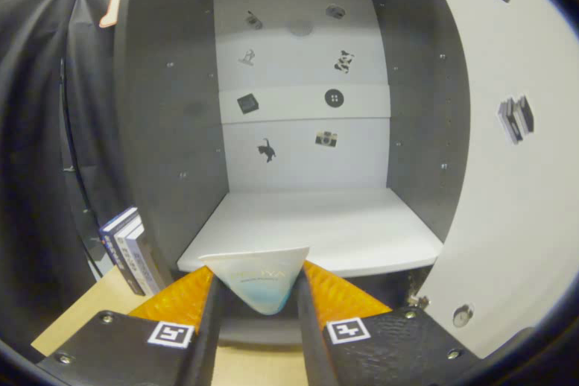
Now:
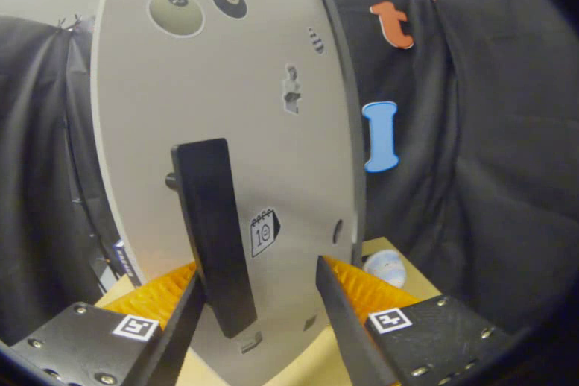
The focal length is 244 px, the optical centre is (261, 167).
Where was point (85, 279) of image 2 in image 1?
[75, 261]
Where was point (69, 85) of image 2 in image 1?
[71, 37]
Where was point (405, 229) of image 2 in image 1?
hidden
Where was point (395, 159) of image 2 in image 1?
hidden
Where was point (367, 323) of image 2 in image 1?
on the gripper
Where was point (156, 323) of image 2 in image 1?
on the gripper
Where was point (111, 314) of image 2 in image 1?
on the gripper
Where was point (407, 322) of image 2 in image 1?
on the gripper
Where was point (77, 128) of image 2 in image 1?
[74, 84]
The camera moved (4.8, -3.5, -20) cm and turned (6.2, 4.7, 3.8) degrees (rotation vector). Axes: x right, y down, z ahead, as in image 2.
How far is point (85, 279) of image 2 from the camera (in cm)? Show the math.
Match in image 1: (75, 261)
Lens distortion: too large to triangulate
Estimated depth ≈ 77.6 cm
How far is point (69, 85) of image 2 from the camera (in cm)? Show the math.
Match in image 1: (71, 37)
Lens distortion: too large to triangulate
Estimated depth ≈ 74.7 cm
